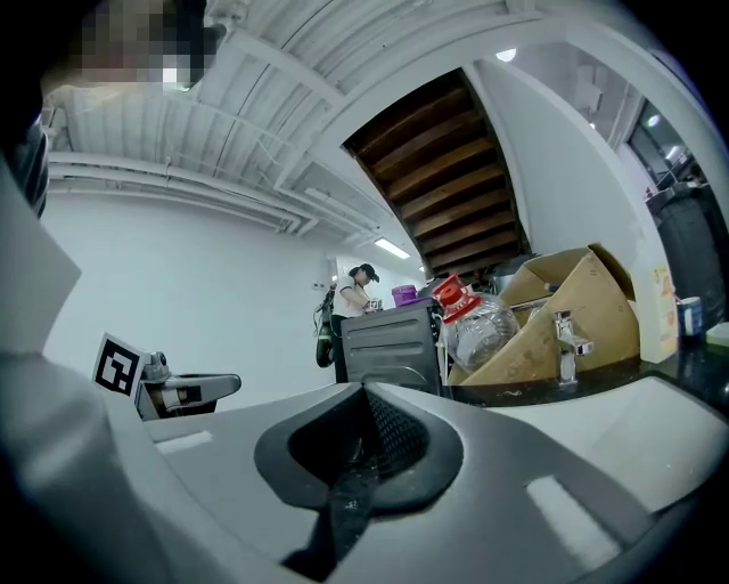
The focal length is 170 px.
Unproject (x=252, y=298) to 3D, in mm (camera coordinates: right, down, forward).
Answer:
(-1250, 68, 1715)

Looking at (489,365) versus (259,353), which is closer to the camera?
(489,365)

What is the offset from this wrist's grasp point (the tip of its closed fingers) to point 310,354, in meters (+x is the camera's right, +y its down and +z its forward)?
(-0.697, 0.752, 1.998)

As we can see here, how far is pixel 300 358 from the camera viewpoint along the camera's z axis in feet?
6.495

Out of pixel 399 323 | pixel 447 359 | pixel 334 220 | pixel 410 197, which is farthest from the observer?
pixel 334 220

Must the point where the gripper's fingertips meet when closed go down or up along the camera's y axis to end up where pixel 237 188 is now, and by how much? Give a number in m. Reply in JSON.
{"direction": "up", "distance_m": 1.066}

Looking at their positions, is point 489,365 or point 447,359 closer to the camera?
point 489,365

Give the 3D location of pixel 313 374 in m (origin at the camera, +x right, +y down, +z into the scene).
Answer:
(-0.656, 1.066, 2.047)

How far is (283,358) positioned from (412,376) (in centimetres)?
168.3

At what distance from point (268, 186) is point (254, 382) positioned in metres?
2.255

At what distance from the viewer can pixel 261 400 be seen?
147.5cm

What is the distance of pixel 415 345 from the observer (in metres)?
0.665

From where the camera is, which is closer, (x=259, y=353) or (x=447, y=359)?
(x=447, y=359)

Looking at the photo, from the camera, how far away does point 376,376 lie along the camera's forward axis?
2.514 ft

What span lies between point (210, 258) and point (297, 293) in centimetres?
112.5

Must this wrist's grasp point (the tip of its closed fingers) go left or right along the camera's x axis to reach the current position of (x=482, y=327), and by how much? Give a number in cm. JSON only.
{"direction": "right", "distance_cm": 33.1}

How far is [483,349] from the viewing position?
1.355 feet

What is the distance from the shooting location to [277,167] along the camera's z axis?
153.4cm

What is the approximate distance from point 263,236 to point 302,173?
2.990 ft

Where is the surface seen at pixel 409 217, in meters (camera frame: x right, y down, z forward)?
(0.527, -0.879, 1.887)

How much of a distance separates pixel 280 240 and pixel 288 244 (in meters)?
0.127

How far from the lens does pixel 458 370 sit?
0.573 meters

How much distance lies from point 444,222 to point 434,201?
0.298 metres

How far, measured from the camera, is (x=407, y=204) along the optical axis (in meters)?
1.850

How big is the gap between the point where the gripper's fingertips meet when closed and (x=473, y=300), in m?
0.389

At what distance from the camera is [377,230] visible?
3.072 m

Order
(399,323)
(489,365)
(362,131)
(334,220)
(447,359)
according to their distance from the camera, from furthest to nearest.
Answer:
1. (334,220)
2. (362,131)
3. (399,323)
4. (447,359)
5. (489,365)
